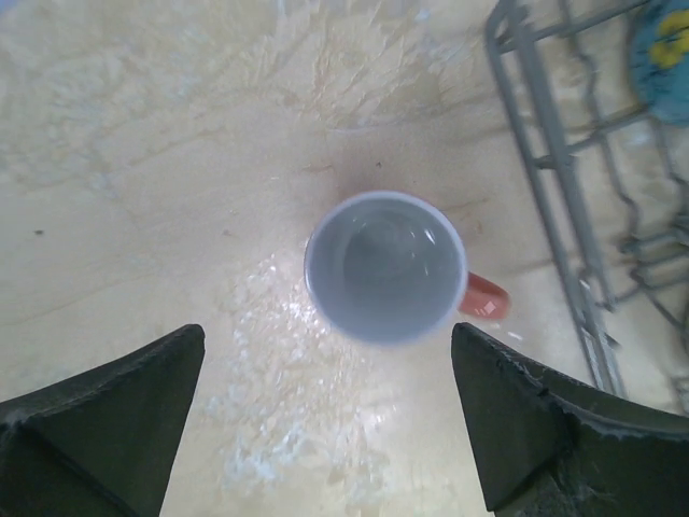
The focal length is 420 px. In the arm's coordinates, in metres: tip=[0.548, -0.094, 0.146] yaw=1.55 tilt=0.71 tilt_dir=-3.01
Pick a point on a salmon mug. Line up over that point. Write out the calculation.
Salmon mug: pixel (389, 277)
Spot straight below the gripper: (341, 306)
Gap right in the image ≈ 0.018 m
Gap up in the image ≈ 0.000 m
Image right, in the arm's axes = (cos(yaw), sin(yaw)) = (cos(1.55), sin(1.55)) = (0.021, 1.000)
Image up, in the arm's axes = (-sin(yaw), cos(yaw)) = (-1.000, 0.021)
Move = gap right * image right + gap up * image up = 0.018 * (0.021, 1.000) + 0.000 * (-1.000, 0.021) = (0.000, 0.018) m
Goal = tip + move = (0.548, -0.094) + (0.000, 0.018) = (0.548, -0.076) m
Length of the move = sqrt(0.000^2 + 0.018^2) = 0.018 m
Lined up before the move (within 0.02 m)? 0.018 < 0.02, so yes
